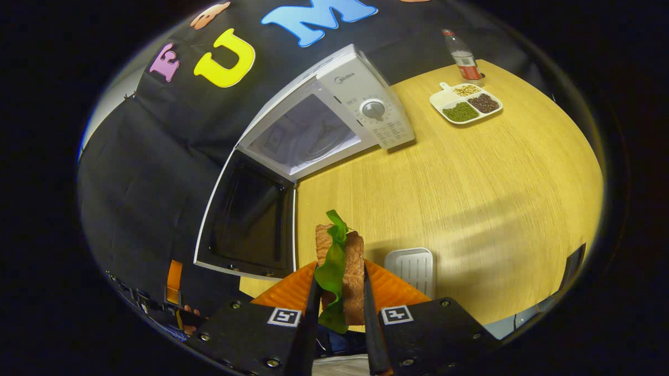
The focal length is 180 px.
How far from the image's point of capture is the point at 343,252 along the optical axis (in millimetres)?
127

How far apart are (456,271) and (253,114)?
941 millimetres

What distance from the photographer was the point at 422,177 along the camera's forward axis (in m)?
0.30

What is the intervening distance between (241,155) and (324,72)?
0.33 m

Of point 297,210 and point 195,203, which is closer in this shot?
point 297,210

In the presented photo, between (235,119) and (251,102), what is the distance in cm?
14.1

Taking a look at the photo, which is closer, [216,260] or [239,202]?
[216,260]

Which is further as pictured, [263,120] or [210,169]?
[210,169]

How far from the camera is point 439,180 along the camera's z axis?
0.898 feet

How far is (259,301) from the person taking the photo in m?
0.07

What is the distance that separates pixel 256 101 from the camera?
2.151 ft

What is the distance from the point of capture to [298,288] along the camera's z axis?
9.4 cm

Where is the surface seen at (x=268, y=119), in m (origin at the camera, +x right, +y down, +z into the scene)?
(-0.144, -0.172, 0.341)

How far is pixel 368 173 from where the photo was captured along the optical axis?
399 mm

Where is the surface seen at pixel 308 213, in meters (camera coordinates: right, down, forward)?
(-0.070, 0.078, 0.468)

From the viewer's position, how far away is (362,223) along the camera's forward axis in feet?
1.12

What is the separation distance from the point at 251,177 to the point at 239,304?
1.361 ft

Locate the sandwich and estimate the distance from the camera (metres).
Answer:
[341,264], 0.118 metres

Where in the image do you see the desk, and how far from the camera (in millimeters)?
(479, 169), 225 millimeters
